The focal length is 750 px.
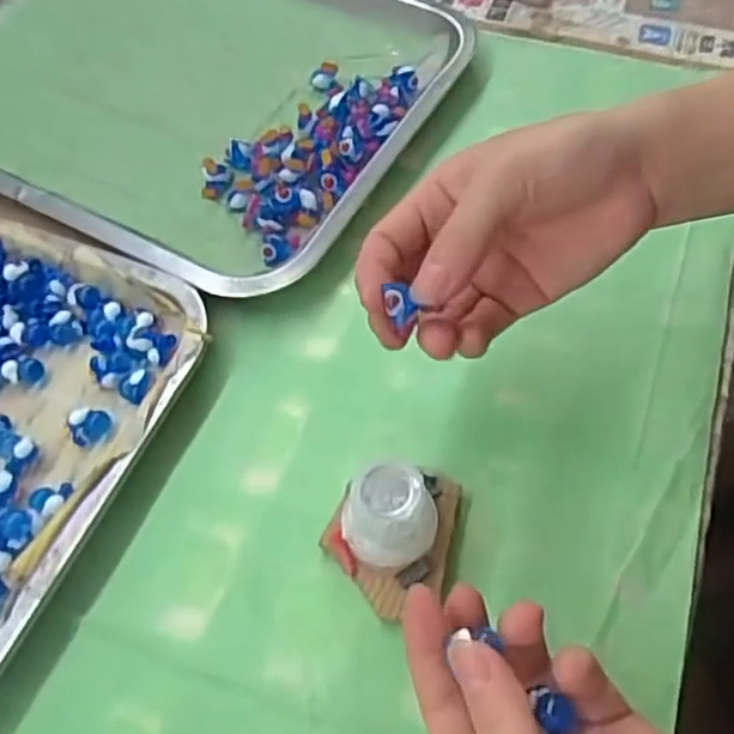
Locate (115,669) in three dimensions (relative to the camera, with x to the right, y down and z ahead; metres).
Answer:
(-0.099, 0.119, 0.303)

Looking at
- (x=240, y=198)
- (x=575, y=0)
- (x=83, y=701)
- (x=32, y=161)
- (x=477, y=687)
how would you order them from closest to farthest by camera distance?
(x=477, y=687) < (x=83, y=701) < (x=240, y=198) < (x=32, y=161) < (x=575, y=0)

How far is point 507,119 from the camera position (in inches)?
18.70

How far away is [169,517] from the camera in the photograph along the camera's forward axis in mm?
337

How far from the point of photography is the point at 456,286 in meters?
0.264

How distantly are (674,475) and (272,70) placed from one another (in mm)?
356

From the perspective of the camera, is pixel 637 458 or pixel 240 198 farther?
pixel 240 198

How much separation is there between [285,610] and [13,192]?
0.280 metres

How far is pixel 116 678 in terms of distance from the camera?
0.301 metres

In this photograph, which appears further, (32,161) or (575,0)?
(575,0)

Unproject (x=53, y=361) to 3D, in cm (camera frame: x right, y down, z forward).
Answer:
(-15.7, -0.3, 38.1)

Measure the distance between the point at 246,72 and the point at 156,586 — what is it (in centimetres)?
33.7

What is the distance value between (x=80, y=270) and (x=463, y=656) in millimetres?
275

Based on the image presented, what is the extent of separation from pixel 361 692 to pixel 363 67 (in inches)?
14.69

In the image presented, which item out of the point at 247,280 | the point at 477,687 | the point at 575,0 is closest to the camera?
the point at 477,687

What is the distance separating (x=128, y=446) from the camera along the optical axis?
0.334 m

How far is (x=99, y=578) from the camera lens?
0.323 meters

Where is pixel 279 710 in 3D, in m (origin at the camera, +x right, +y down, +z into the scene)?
(-0.033, 0.130, 0.291)

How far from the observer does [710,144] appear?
27.9 centimetres

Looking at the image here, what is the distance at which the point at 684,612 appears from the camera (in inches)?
11.82

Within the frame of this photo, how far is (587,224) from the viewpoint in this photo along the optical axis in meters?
0.283

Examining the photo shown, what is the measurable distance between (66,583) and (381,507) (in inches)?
5.51

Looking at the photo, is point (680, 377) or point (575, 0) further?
point (575, 0)
